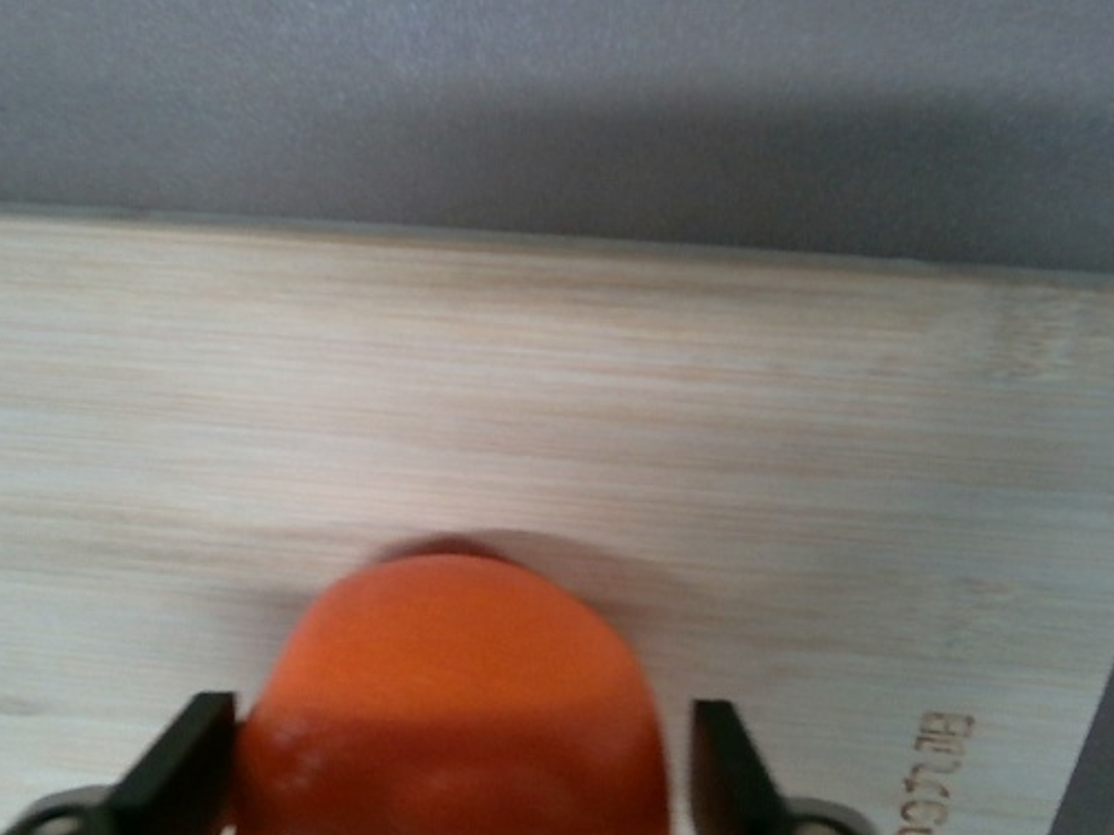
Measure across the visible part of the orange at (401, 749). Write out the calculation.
Actual size ≈ 6.7 cm
Edges: (238, 749), (663, 749)
Size in pixels = 663 − 238 = 425 px
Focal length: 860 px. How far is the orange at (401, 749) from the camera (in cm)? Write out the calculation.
Distance = focal length × actual size / size in pixels = 860 × 6.7 / 425 = 13.6 cm
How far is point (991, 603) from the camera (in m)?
0.158
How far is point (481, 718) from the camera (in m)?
0.127
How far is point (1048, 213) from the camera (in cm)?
14.5
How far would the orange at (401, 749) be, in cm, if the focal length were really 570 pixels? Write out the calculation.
Distance = focal length × actual size / size in pixels = 570 × 6.7 / 425 = 9.0 cm
